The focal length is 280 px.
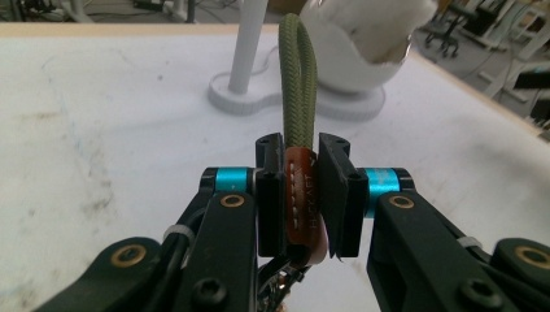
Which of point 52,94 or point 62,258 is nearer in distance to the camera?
point 62,258

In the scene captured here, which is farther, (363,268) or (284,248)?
(363,268)

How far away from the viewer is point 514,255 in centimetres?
5.7

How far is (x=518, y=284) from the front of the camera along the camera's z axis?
2.10 inches

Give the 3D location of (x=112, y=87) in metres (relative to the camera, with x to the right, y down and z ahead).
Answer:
(-0.153, -0.064, 0.263)

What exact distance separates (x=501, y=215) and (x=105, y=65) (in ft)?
1.42

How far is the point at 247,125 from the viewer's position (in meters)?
0.28

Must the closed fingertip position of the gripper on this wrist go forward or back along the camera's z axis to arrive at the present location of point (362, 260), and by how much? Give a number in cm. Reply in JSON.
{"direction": "forward", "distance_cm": 9.0}

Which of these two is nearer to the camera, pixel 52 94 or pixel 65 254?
pixel 65 254

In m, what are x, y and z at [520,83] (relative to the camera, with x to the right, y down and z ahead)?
(0.328, -0.096, 0.373)

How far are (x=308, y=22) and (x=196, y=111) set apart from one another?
15.4 centimetres

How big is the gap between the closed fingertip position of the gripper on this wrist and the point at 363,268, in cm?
12.5

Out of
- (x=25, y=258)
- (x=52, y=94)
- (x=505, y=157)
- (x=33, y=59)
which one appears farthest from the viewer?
(x=505, y=157)

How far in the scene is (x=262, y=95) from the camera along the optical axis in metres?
0.30

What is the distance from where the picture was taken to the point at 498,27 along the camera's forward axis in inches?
140.14

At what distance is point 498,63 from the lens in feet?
11.42

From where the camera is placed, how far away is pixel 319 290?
0.591ft

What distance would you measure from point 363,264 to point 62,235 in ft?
0.64

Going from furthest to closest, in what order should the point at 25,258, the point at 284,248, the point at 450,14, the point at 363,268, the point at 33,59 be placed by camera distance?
the point at 450,14 > the point at 33,59 > the point at 363,268 > the point at 25,258 > the point at 284,248

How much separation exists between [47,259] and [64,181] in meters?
0.05

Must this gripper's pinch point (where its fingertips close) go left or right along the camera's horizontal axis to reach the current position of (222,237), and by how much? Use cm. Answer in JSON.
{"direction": "left", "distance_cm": 2.1}

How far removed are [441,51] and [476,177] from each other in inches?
138.32

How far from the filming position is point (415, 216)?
0.07 m

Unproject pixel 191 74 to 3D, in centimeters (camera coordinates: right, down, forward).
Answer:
(-9.4, -9.1, 31.4)

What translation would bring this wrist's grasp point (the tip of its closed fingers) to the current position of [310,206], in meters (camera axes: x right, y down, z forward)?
(0.003, 0.010, -0.017)

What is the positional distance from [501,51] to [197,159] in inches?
200.09

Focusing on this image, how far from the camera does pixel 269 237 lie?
8.5cm
